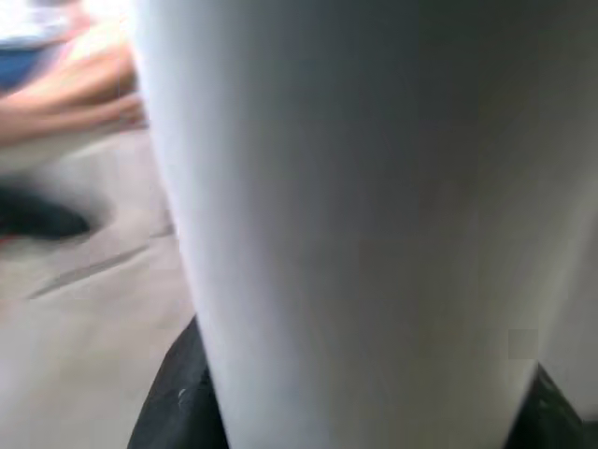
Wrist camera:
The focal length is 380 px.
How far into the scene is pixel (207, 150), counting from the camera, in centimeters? 4.3 cm
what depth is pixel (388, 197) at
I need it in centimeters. 3.8 cm
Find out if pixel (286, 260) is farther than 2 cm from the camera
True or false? true
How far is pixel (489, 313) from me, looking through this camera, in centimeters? 4.4 cm
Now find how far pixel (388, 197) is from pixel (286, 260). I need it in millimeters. 13 mm
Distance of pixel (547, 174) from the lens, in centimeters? 4.0 cm
